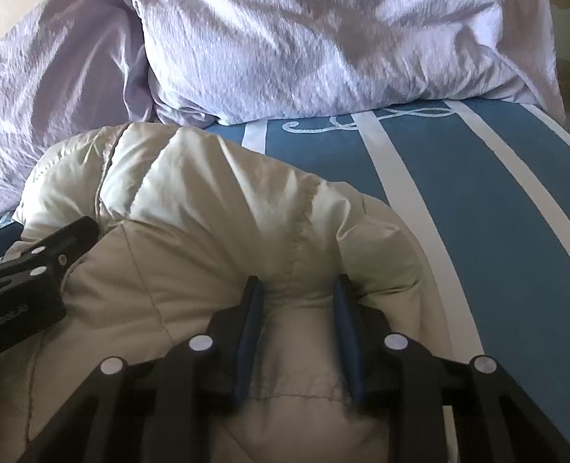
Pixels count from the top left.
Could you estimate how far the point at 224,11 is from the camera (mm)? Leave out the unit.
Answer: 257
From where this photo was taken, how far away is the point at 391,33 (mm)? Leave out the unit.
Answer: 278
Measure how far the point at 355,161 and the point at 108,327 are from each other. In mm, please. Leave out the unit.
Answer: 242
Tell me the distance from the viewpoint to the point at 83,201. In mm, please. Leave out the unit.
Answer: 143
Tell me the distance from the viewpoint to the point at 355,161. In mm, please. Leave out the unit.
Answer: 270
